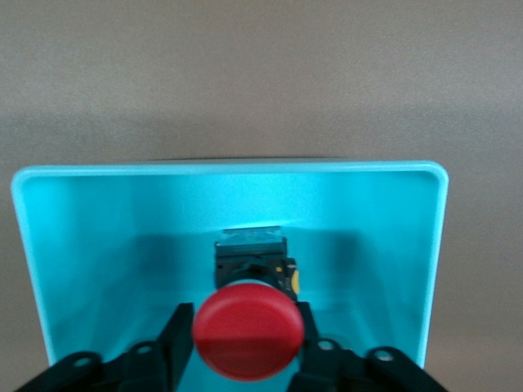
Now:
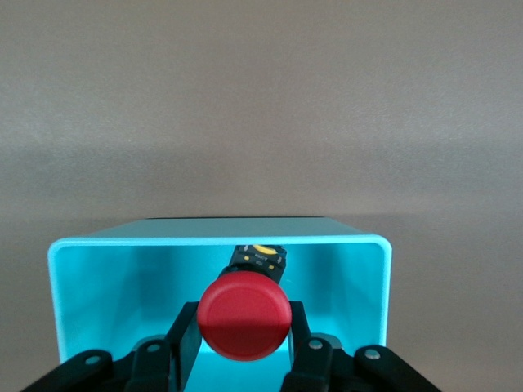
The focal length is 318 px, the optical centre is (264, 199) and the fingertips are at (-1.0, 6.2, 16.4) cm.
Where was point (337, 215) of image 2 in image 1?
[363, 157]
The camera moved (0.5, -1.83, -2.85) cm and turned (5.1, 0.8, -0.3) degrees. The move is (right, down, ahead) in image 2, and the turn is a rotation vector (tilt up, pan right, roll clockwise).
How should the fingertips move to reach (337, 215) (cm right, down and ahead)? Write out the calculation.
Same point in image 1: (363, 157)
Lens distortion: small
With the camera's turn undone = (363, 157) rotated by (-5.1, -0.8, 0.3) degrees = (358, 186)
Shift in y = 186 - 215 = -29 px
Pixels from centre = 186 - 199 = -13 px
Depth = (focal length * move down - pixels from centre * move ahead) / shift = (318 * (-1.83) - (-13) * (-2.85)) / (-29) = (-581.94 - 37.05) / (-29) = -618.99 / (-29) = 21.3 cm
Right of the camera = (x - centre x) * depth / focal length = (337 - 264) * 21.3 / 318 = 4.9 cm
Down from the camera = (y - centre y) * depth / focal length = (215 - 199) * 21.3 / 318 = 1.1 cm
From the fingertips = (right, down, depth) - fingertips = (4.9, 1.1, 21.3) - (-1.0, 6.2, 16.4) = (5.9, -5.1, 4.9) cm
Would the fingertips close on that exact spot? no
